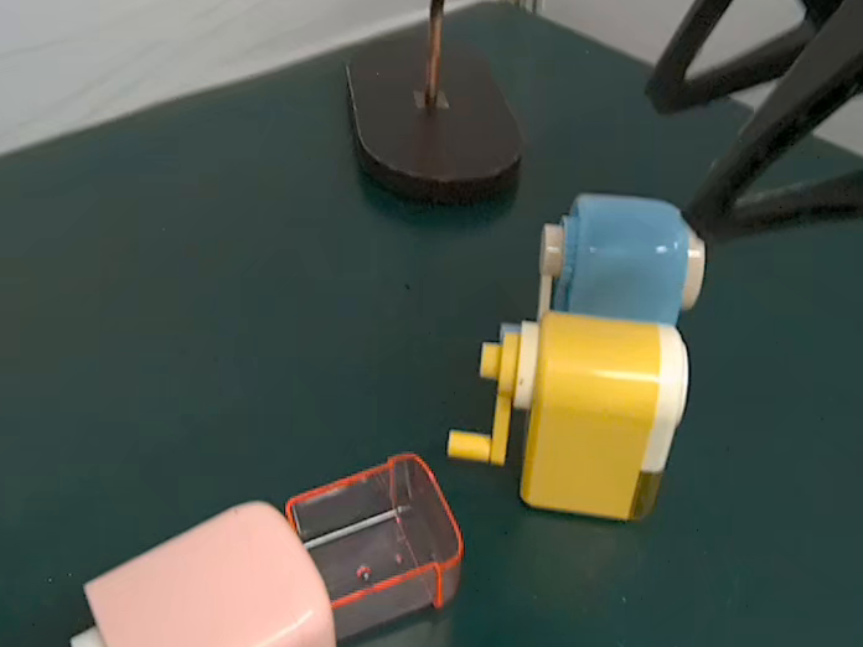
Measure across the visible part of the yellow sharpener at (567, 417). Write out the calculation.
True size ≈ 8.7 cm
Edge pixels: (553, 510), (583, 316)
Size in pixels = sqrt((583 - 553)^2 + (510 - 316)^2) = 196 px
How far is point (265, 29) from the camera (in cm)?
69.2
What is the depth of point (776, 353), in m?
0.474
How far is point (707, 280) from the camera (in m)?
0.520
